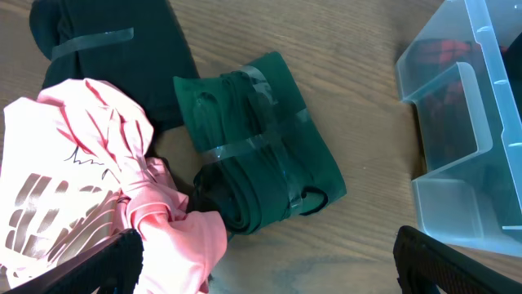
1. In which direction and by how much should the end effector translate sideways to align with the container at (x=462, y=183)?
right by 0.181 m
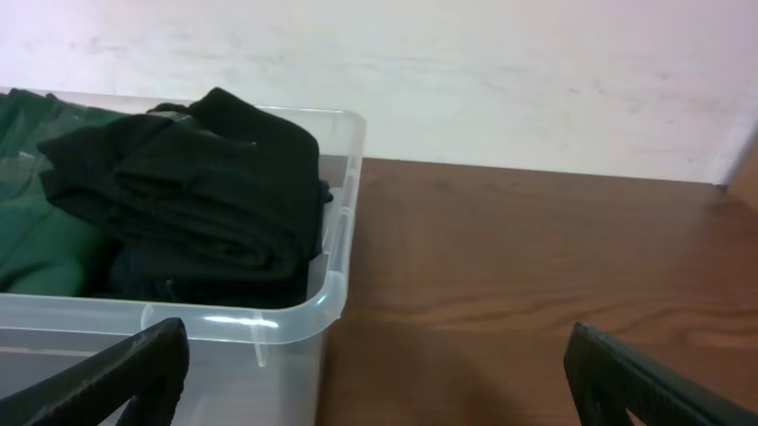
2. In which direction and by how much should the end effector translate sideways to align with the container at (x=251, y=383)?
left by 0.066 m
